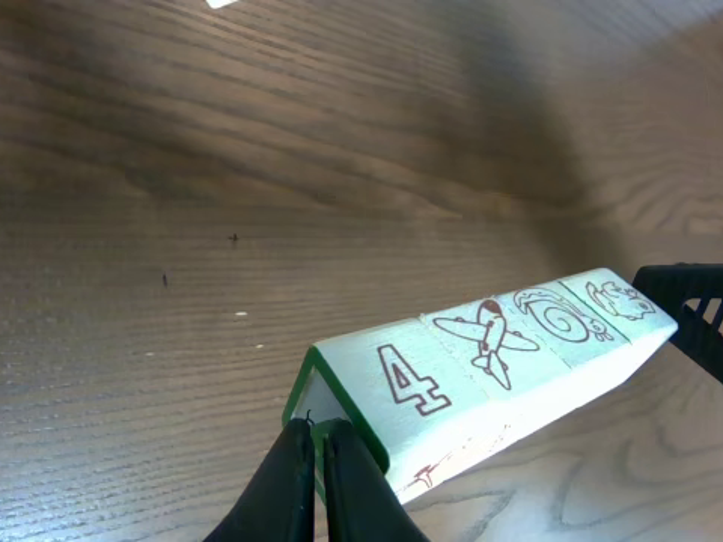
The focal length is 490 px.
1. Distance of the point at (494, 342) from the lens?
12 cm
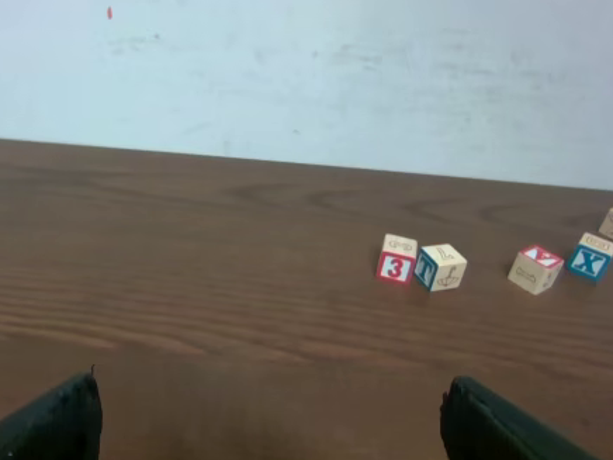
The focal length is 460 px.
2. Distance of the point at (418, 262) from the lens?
42 cm
